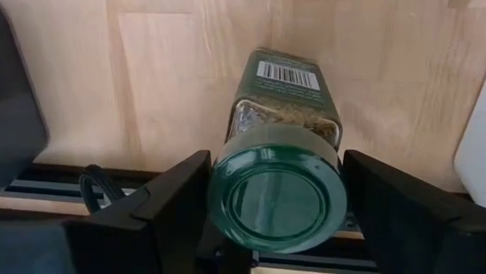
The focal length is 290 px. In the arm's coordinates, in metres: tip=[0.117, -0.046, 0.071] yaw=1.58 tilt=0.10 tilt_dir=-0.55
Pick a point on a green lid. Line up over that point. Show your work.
Green lid: pixel (230, 187)
Going straight down, the gripper lands at: (276, 167)
Offset right in the image ≈ -0.014 m
Offset up in the image ≈ 0.008 m, ignoring height (the point only appears below the landing spot because of the viewpoint)
Image right, in the arm's axes = (cos(yaw), sin(yaw)) = (cos(1.58), sin(1.58)) = (-0.009, 1.000)
Image up, in the arm's axes = (-sin(yaw), cos(yaw)) = (-1.000, -0.009)
Move = offset right × image right + offset up × image up = -0.014 × (-0.009, 1.000) + 0.008 × (-1.000, -0.009) = (-0.008, -0.014) m
Target = tip + move = (0.117, -0.046) + (-0.008, -0.014) = (0.109, -0.060) m
Length of the move = √((-0.008)² + (-0.014)²) = 0.016 m
Lined up before moving (within 0.02 m)? 0.016 < 0.02, so yes
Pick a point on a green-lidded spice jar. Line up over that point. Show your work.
Green-lidded spice jar: pixel (275, 187)
Going straight down, the gripper lands at: (276, 167)
Offset right in the image ≈ -0.001 m
Offset up in the image ≈ 0.009 m, ignoring height (the point only appears below the landing spot because of the viewpoint)
Image right, in the arm's axes = (cos(yaw), sin(yaw)) = (cos(1.58), sin(1.58)) = (-0.009, 1.000)
Image up, in the arm's axes = (-sin(yaw), cos(yaw)) = (-1.000, -0.009)
Move = offset right × image right + offset up × image up = -0.001 × (-0.009, 1.000) + 0.009 × (-1.000, -0.009) = (-0.009, -0.001) m
Target = tip + move = (0.117, -0.046) + (-0.009, -0.001) = (0.108, -0.047) m
Length of the move = √((-0.009)² + (-0.001)²) = 0.009 m
Lined up before moving (within 0.02 m)? 0.009 < 0.02, so yes
